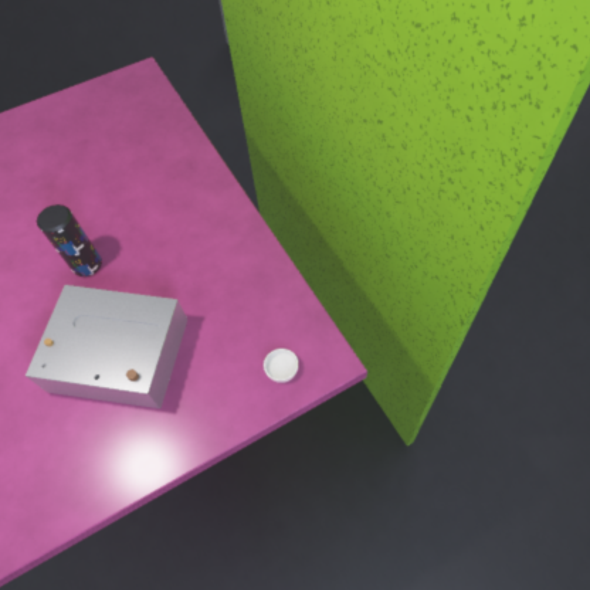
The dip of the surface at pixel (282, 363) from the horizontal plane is 0°.
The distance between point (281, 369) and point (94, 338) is 283 mm.
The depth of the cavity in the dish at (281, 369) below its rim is 11 mm.
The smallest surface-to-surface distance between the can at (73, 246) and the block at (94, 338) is 55 mm.
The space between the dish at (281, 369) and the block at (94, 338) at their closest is 144 mm.
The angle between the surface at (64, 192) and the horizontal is 0°.
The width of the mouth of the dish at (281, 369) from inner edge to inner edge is 49 mm.
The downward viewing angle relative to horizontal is 59°.
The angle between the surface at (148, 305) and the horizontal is 0°.
